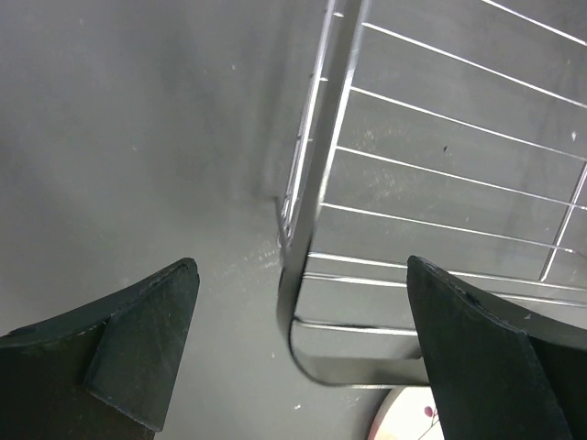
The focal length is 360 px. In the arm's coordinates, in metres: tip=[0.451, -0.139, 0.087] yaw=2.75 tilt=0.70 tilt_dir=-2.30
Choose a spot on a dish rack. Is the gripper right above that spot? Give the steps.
Dish rack: at (316, 183)
Where the gripper would land: (272, 229)
Gap right in the image ≈ 0.027 m
Gap up in the image ≈ 0.026 m
Image right, in the arm's axes = (cos(yaw), sin(yaw)) = (cos(2.75), sin(2.75)) = (-0.924, 0.382)
Image up, in the arm's axes = (-sin(yaw), cos(yaw)) = (-0.382, -0.924)
Move = gap right × image right + gap up × image up = 0.027 × (-0.924, 0.382) + 0.026 × (-0.382, -0.924) = (-0.035, -0.014) m
Goal = tip + move = (0.451, -0.139) + (-0.035, -0.014) = (0.416, -0.153) m
Distance to move = √((-0.035)² + (-0.014)²) = 0.038 m
Lined up (within 0.02 m)? 0.038 ≥ 0.02, so no
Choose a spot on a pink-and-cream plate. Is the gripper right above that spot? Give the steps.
Pink-and-cream plate: at (404, 423)
Where the gripper would land: (272, 229)
Gap right in the image ≈ 0.102 m
Gap up in the image ≈ -0.165 m
Image right, in the arm's axes = (cos(yaw), sin(yaw)) = (cos(2.75), sin(2.75)) = (-0.924, 0.382)
Image up, in the arm's axes = (-sin(yaw), cos(yaw)) = (-0.382, -0.924)
Move = gap right × image right + gap up × image up = 0.102 × (-0.924, 0.382) + (-0.165) × (-0.382, -0.924) = (-0.031, 0.191) m
Goal = tip + move = (0.451, -0.139) + (-0.031, 0.191) = (0.420, 0.052) m
Distance to move = √((-0.031)² + 0.191²) = 0.193 m
Lined up (within 0.02 m)? 0.193 ≥ 0.02, so no
